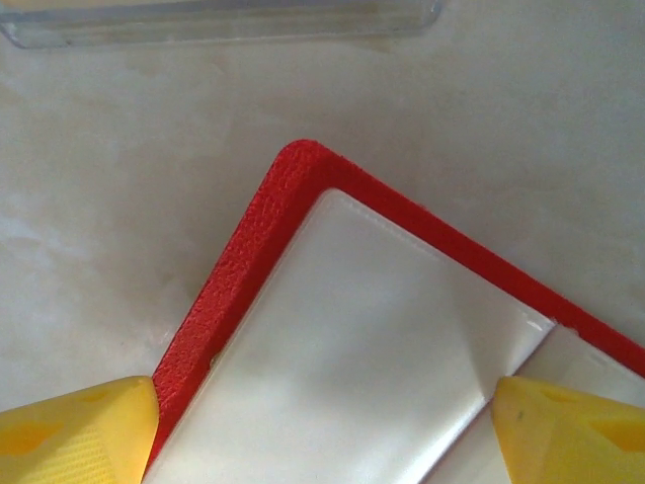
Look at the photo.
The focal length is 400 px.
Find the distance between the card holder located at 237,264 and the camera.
0.087 metres
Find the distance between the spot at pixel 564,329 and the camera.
0.091 metres
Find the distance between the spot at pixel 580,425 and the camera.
0.066 metres
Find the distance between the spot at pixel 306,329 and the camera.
0.089 metres
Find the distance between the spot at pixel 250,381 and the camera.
0.092 metres
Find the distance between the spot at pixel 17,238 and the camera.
0.111 metres
